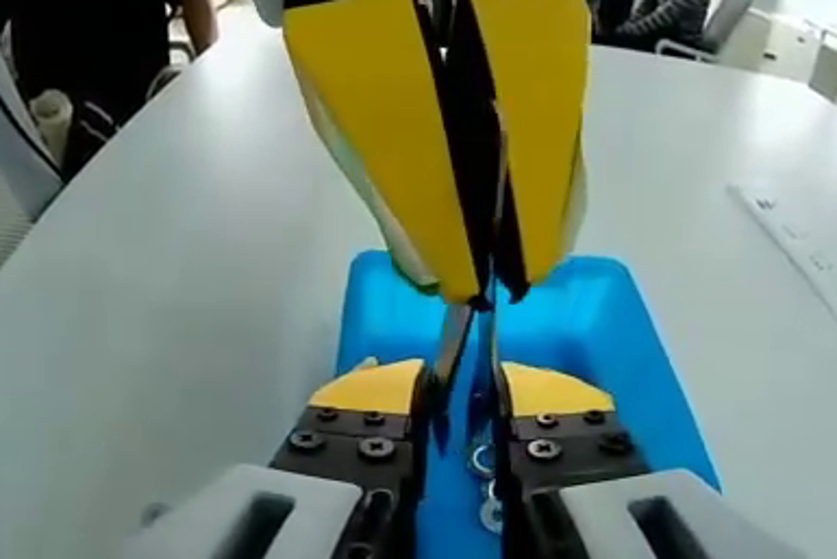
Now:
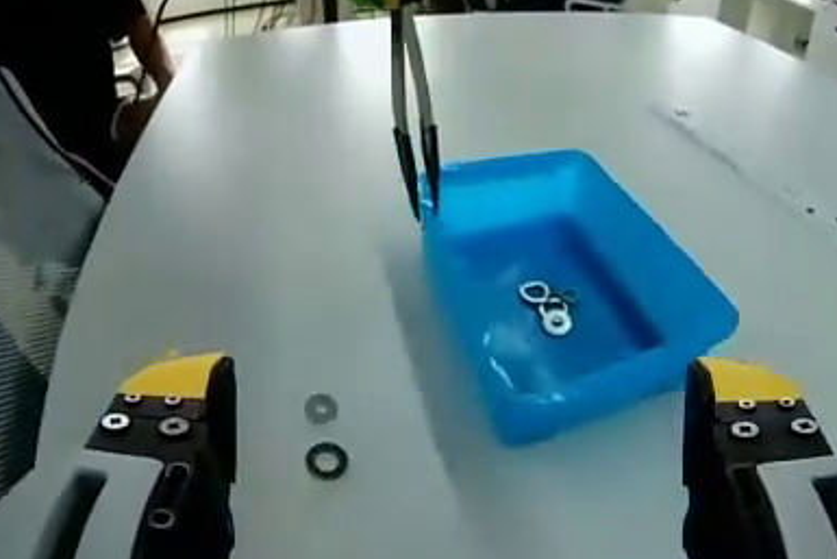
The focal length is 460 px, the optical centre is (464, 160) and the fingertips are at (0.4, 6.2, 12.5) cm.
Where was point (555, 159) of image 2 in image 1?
[584, 270]
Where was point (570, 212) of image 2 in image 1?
[581, 337]
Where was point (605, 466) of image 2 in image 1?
out of view
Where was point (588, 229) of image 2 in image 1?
[596, 362]
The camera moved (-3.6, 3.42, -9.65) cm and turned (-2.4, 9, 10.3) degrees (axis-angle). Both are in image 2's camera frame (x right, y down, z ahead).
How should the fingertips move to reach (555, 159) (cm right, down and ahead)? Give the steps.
Same point in image 1: (584, 270)
Lens distortion: small
With the camera's turn undone = (584, 270) rotated by (2.4, -9, -10.3) degrees = (524, 231)
Shift in y = 231 − 159 = 72 px
Pixels from centre = 231 − 160 = 71 px
Depth = (focal length × move down − pixels from centre × move ahead) ÷ shift = (460 × 3.42 − 71 × (-9.65)) ÷ 72 = (1573.2 − (-685.15)) ÷ 72 = 2258.35 ÷ 72 = 31.4 cm
Right of the camera = (x − centre x) × depth ÷ focal length = (555 − 464) × 31.4 ÷ 460 = 6.2 cm
Down from the camera = (y − centre y) × depth ÷ focal length = (159 − 160) × 31.4 ÷ 460 = -0.1 cm
Offset = (right, down, depth) − fingertips = (6.2, -0.1, 31.4) − (0.4, 6.2, 12.5) = (5.8, -6.3, 18.9) cm
Between the fingers? no
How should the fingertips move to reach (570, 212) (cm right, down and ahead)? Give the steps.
Same point in image 1: (581, 337)
Lens distortion: too large to triangulate
Depth ≈ 32.1 cm
Right of the camera ≈ 7.6 cm
Down from the camera ≈ 3.7 cm
Offset = (right, down, depth) − fingertips = (7.6, 3.7, 32.1) − (0.4, 6.2, 12.5) = (7.2, -2.5, 19.6) cm
Between the fingers? no
